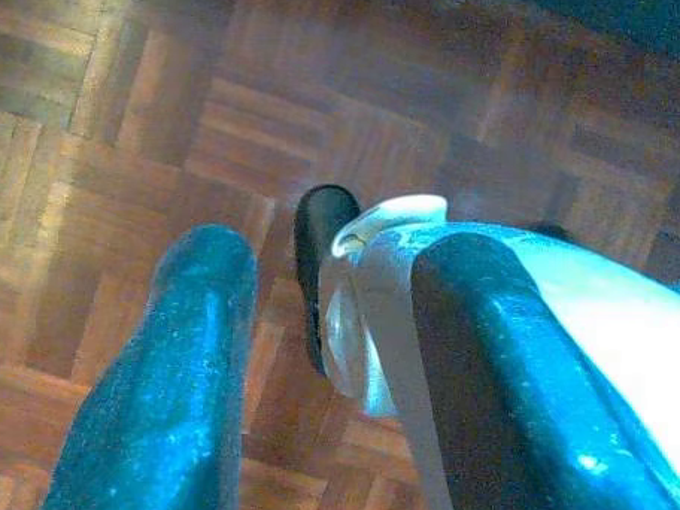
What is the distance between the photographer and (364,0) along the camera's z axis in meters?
0.615

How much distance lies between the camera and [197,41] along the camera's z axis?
0.605m

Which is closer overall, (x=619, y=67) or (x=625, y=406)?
(x=625, y=406)

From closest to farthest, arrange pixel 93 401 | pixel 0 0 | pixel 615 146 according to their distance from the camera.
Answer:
pixel 93 401, pixel 0 0, pixel 615 146

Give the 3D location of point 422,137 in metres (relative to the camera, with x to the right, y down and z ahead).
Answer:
(0.089, -0.126, 0.643)

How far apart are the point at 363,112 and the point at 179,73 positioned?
19.8 centimetres

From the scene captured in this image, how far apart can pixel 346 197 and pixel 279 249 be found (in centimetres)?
9.3

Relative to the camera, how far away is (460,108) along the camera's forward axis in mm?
643

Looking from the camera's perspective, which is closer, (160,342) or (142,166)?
(160,342)

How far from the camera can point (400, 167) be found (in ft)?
2.116

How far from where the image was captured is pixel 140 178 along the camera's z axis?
0.615 m

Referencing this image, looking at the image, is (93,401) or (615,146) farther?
(615,146)

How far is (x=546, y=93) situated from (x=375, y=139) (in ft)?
0.631

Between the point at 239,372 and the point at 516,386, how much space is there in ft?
0.103

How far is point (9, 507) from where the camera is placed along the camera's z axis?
652 mm

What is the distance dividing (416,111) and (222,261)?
0.583m

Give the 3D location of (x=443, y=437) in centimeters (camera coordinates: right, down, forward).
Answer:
(1.6, 2.8, 9.3)

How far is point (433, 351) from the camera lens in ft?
0.318

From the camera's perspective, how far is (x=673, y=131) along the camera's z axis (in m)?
0.672

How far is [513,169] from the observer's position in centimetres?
65.9

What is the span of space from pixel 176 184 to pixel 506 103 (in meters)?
0.364

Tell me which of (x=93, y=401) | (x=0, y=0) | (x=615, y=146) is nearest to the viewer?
(x=93, y=401)

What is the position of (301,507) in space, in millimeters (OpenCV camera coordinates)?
(-44, 291, 694)
